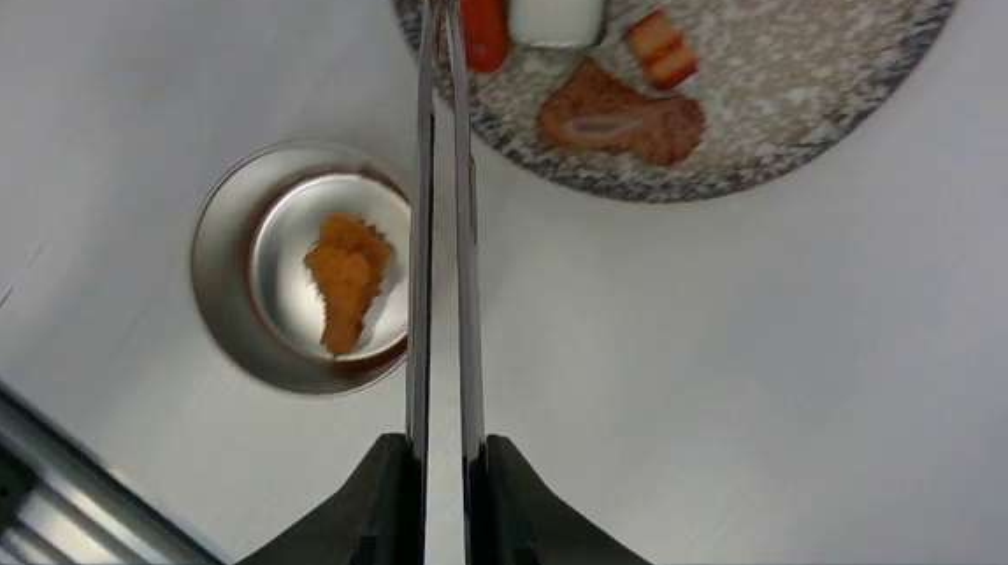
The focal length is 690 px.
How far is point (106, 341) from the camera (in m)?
0.384
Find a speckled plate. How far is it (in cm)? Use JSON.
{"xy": [803, 50], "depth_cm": 32.8}
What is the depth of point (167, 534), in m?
0.400
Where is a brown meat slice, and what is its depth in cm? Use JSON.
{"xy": [596, 114], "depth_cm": 32.8}
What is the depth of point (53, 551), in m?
0.407
